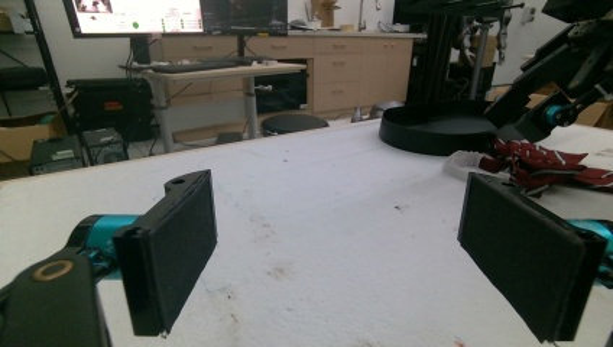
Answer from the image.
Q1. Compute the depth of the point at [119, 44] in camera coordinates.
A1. 8.4 feet

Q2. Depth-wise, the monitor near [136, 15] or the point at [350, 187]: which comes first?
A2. the point at [350, 187]

